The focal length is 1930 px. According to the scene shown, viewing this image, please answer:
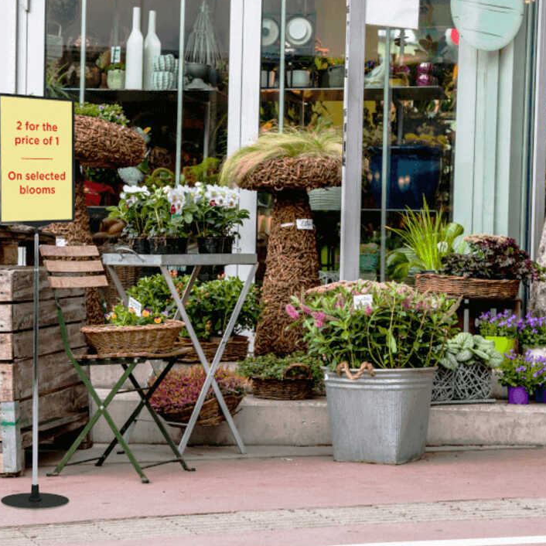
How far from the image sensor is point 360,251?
14219mm

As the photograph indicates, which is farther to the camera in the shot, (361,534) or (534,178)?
(534,178)

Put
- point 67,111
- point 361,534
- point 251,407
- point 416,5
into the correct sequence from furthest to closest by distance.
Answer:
point 416,5, point 251,407, point 67,111, point 361,534

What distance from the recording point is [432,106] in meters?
15.5

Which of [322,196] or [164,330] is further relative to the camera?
[322,196]

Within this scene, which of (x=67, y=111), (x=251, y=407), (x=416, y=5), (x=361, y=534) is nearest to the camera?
(x=361, y=534)

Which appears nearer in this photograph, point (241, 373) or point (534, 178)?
point (241, 373)

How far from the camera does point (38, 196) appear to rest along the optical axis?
9.30 m

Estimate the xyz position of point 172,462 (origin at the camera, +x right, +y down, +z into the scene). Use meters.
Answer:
(-0.56, 1.05, 10.73)

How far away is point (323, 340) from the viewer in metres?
11.0

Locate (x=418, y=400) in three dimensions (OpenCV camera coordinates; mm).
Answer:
(824, 719, 10922)

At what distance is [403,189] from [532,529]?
22.6ft

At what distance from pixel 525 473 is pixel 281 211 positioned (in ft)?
13.6

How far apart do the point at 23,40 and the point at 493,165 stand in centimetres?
428

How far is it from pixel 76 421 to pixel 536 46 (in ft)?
18.8

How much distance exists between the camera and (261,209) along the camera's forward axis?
16000mm

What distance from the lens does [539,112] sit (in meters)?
15.2

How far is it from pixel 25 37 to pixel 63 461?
7352mm

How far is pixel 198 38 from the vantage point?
16.4m

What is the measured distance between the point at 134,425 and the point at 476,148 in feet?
17.0

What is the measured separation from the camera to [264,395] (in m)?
12.3

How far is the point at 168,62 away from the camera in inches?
648

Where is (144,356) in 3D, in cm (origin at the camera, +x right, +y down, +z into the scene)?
(-66, 42, 987)
